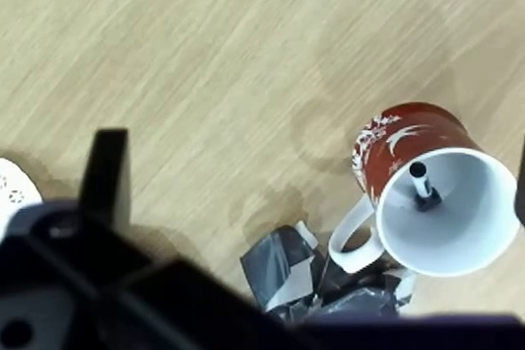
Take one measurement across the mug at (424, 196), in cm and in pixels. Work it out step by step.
Actual size ~ 12.2 cm
Opposite edges: (421, 273), (429, 104)
Size in the image = sqrt((429 - 421)**2 + (273 - 104)**2) = 169 px
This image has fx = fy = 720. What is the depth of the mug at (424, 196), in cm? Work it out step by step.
Depth = focal length * actual size / size in the image = 720 * 12.2 / 169 = 52.0 cm
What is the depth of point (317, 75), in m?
0.536
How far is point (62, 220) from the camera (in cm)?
11.6
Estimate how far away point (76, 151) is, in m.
0.557
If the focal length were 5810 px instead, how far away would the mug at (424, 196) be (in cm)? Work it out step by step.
Depth = focal length * actual size / size in the image = 5810 * 12.2 / 169 = 419.4 cm
